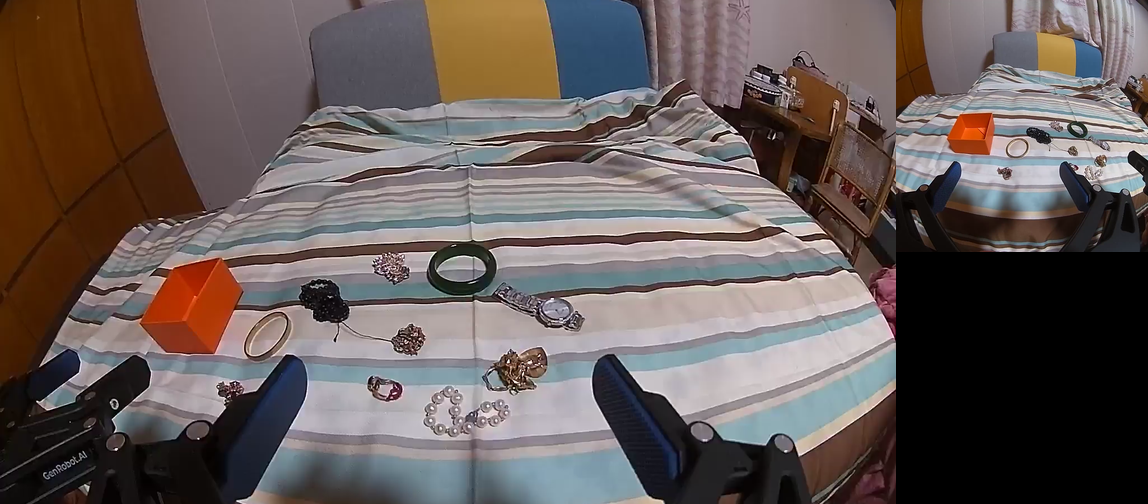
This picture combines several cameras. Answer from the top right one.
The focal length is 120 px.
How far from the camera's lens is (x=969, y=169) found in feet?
0.804

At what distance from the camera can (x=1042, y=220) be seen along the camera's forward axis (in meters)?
0.168

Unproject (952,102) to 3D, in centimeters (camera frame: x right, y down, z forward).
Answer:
(-30.8, -11.0, 46.7)

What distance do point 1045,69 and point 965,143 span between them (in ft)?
3.115

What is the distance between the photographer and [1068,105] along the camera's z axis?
1.579 ft

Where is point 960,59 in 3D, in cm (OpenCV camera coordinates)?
(-70.0, -78.6, 110.6)

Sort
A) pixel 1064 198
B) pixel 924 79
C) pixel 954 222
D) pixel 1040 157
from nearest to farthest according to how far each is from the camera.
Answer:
pixel 954 222 < pixel 1064 198 < pixel 1040 157 < pixel 924 79

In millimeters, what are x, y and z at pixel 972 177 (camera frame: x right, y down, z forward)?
(-108, 114, 229)

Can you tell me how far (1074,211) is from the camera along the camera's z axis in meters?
0.180

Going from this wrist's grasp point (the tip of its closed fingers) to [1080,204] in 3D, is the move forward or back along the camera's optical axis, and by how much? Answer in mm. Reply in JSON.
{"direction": "back", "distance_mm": 65}

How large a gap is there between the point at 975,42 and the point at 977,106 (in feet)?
3.487

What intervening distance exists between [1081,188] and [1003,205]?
0.180m

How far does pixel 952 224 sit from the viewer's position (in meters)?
0.139

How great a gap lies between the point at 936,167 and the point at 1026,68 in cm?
96.2

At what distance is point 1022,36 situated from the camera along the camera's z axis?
0.820 metres

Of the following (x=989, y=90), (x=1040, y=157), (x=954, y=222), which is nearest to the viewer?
(x=954, y=222)

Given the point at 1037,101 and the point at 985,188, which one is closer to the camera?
the point at 985,188

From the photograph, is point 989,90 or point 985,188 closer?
point 985,188

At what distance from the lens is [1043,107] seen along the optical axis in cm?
46.0

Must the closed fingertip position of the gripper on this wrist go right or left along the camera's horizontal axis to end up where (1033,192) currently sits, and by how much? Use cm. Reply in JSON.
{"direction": "right", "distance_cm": 3.8}

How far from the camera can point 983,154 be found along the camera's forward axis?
28.1 cm

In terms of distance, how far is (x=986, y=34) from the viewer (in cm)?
95.2

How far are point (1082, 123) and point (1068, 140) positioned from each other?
121 mm

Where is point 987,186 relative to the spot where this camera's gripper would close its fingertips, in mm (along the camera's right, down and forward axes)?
(-57, 87, 90)

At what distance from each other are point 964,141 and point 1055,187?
0.734 feet

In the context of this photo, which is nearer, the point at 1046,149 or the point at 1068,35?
the point at 1046,149

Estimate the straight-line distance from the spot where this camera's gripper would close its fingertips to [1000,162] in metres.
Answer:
0.153
